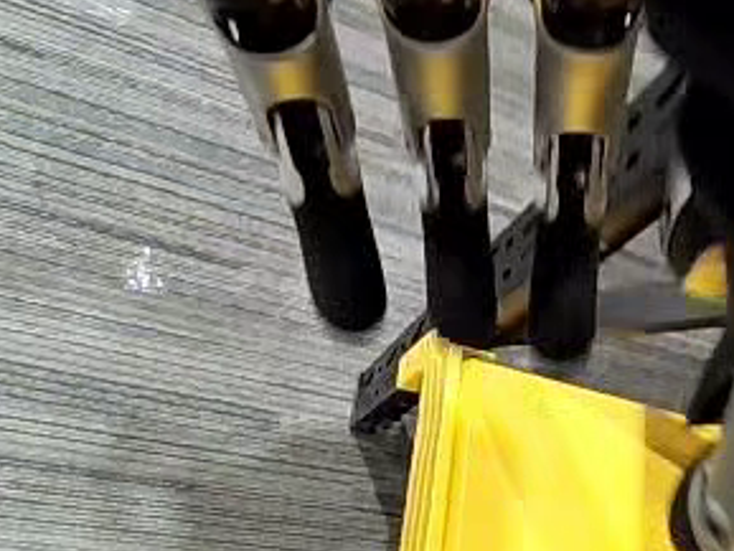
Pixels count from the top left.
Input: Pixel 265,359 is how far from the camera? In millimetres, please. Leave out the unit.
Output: 668
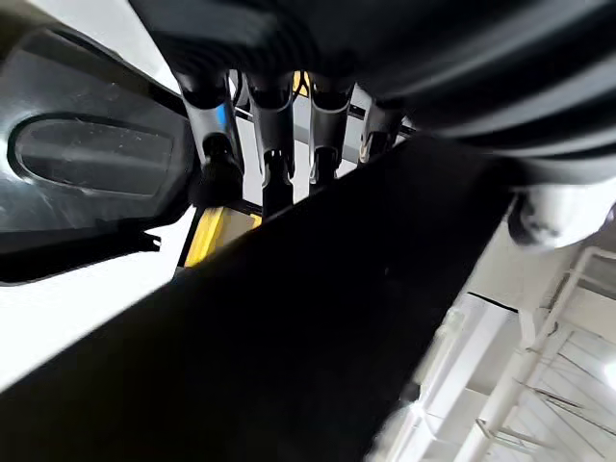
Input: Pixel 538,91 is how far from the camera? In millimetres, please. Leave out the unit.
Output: 50
